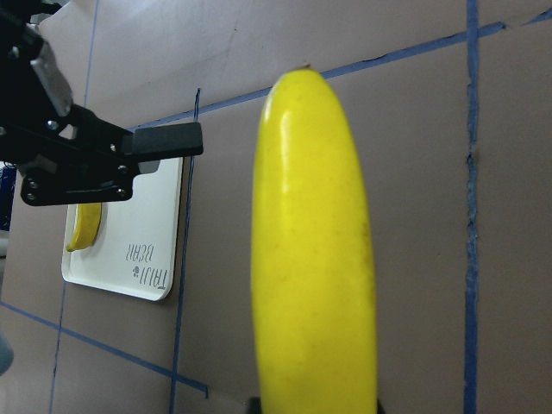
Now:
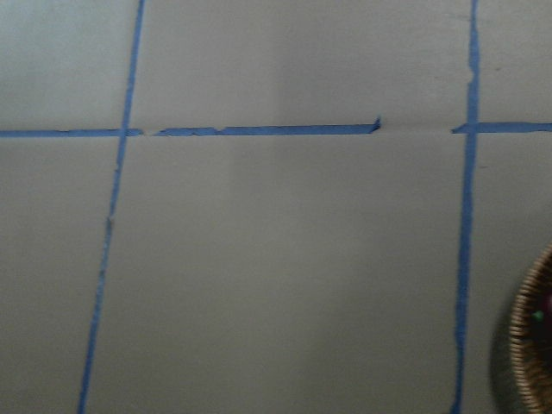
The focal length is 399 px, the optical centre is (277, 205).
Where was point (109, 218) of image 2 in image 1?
[470, 150]
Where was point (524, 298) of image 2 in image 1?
out of view
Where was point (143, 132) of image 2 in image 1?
[508, 24]
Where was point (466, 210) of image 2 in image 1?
out of view
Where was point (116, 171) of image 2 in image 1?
[469, 86]
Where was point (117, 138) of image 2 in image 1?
[465, 43]
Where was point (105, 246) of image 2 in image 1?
[469, 187]
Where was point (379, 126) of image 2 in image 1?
out of view
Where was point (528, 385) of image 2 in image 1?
out of view
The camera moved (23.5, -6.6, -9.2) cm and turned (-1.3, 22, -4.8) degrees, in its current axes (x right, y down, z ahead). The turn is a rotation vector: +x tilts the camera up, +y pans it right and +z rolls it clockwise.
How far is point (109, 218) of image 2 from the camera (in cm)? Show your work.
Same point in image 1: (470, 150)
Lens distortion: small
Corrected for the turn = (470, 150) rotated by (1.3, -22, 4.8) degrees = (308, 155)
Disparity in x = 308 − 109 = 199 px
Pixels from centre = 308 − 277 = 31 px
Depth = (focal length × move right − pixels from centre × move ahead) ÷ disparity = (399 × 23.5 − 31 × (-9.2)) ÷ 199 = (9376.5 − (-285.2)) ÷ 199 = 9661.7 ÷ 199 = 48.6 cm
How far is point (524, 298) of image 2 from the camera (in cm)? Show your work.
Same point in image 1: out of view, so can't triangulate
Depth ≈ 30.7 cm
